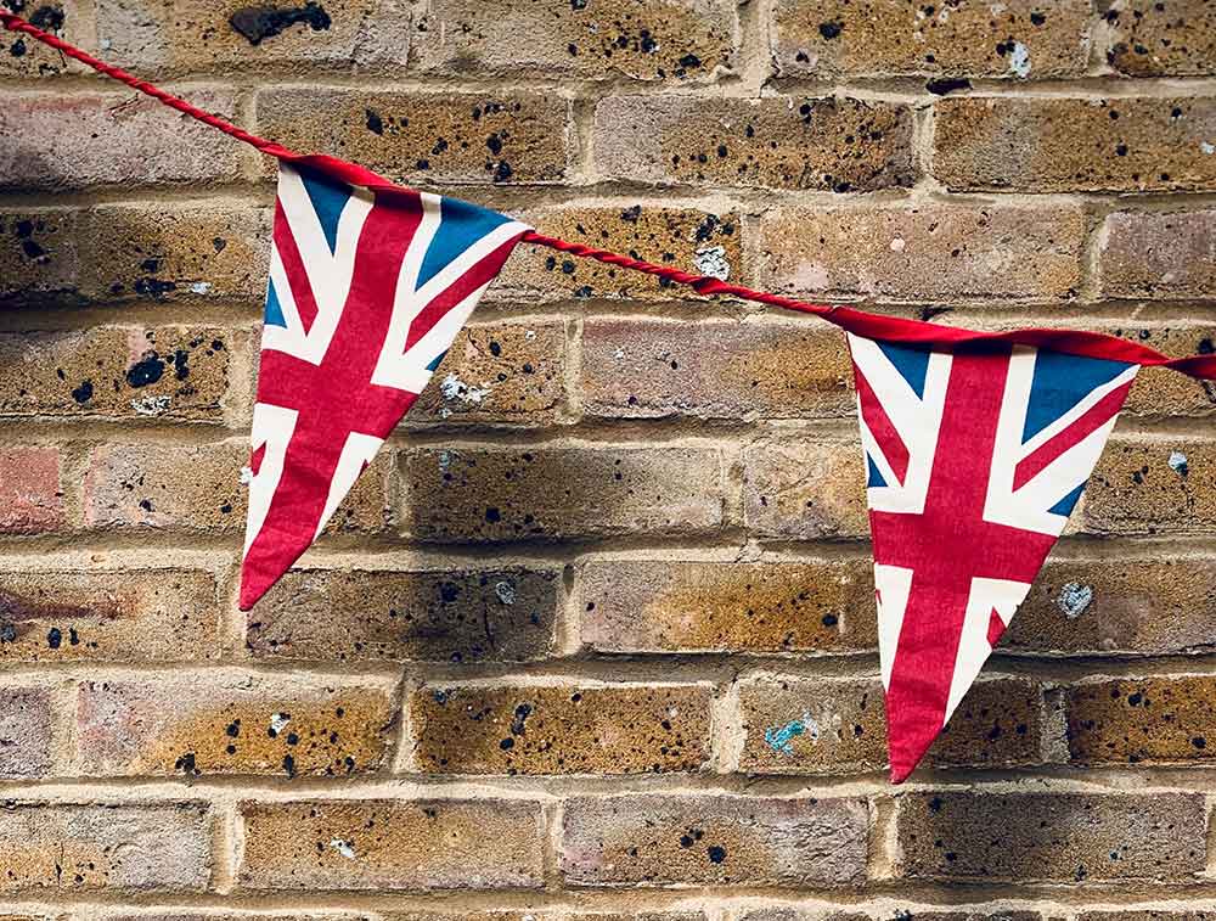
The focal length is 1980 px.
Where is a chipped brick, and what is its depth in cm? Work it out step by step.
Pixel: (923, 251)
Opposite edges: (763, 251), (1079, 251)
Apparent span = 1079 - 763 = 316 px
True span: about 21.8 cm
Distance from the camera = focal length * true span / apparent span = 1980 * 21.8 / 316 = 136.6 cm
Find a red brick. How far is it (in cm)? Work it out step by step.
Pixel: (755, 141)
Opposite edges: (592, 136), (908, 146)
Apparent span = sqrt((908 - 592)^2 + (146 - 136)^2) = 316 px
True span: about 21.8 cm
Distance from the camera = focal length * true span / apparent span = 1980 * 21.8 / 316 = 136.6 cm
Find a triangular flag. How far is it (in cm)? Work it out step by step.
Pixel: (349, 340)
Opposite edges: (243, 610), (407, 190)
Apparent span = sqrt((407 - 243)^2 + (610 - 190)^2) = 451 px
True span: about 26.9 cm
Distance from the camera = focal length * true span / apparent span = 1980 * 26.9 / 451 = 118.1 cm
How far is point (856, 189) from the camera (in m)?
1.37
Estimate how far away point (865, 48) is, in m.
1.36
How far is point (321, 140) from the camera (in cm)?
135.6
